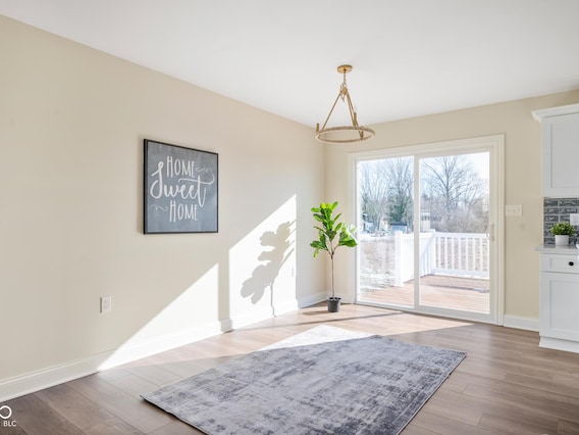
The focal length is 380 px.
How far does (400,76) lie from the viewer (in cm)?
354

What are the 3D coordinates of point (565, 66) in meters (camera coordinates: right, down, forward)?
(2.43, -1.32, 3.30)

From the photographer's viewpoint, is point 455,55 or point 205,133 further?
point 205,133

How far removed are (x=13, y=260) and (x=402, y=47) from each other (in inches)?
126

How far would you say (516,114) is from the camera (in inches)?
166

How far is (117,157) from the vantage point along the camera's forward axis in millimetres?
3158

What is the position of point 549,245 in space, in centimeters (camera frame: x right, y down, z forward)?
(266, 29, 383)

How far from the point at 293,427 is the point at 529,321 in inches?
128

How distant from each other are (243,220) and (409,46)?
8.02 feet

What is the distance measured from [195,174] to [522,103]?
3641 millimetres

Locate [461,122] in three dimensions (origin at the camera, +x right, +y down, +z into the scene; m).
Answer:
(2.09, -1.16, 4.57)

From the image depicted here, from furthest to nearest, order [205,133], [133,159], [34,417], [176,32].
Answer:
[205,133]
[133,159]
[176,32]
[34,417]

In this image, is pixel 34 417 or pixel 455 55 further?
pixel 455 55

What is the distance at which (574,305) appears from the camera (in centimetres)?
343

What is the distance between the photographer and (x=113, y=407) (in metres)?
2.43

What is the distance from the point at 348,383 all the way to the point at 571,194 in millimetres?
2875

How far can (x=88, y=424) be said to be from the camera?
2233mm

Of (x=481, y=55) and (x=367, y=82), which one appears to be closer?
(x=481, y=55)

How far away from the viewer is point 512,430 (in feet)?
6.99

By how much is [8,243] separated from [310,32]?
2536 millimetres

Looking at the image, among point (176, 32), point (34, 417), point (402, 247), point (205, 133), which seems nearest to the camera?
point (34, 417)

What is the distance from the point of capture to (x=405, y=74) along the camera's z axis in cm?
349

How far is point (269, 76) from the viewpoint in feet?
11.7
